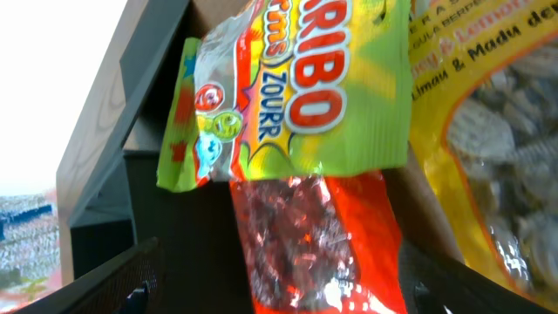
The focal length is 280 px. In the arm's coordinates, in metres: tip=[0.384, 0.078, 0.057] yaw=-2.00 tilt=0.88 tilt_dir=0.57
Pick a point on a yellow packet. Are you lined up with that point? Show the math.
Yellow packet: at (483, 48)
Spot straight below the gripper: (340, 237)
Error right in the image: about 0.050 m
Error up in the image: about 0.069 m
Image right, in the arm's axes = (cos(yaw), sin(yaw)) = (cos(-2.00), sin(-2.00)) = (-0.416, -0.909)
Image up, in the arm's axes = (-sin(yaw), cos(yaw)) = (0.909, -0.416)
Move = error right * image right + error up * image up = 0.050 * (-0.416, -0.909) + 0.069 * (0.909, -0.416) = (0.042, -0.074) m
Target = tip + move = (0.384, 0.078) + (0.042, -0.074) = (0.426, 0.004) m
Distance to move = sqrt(0.042^2 + (-0.074)^2) = 0.085 m
Lined up (within 0.02 m)? 0.085 >= 0.02, so no
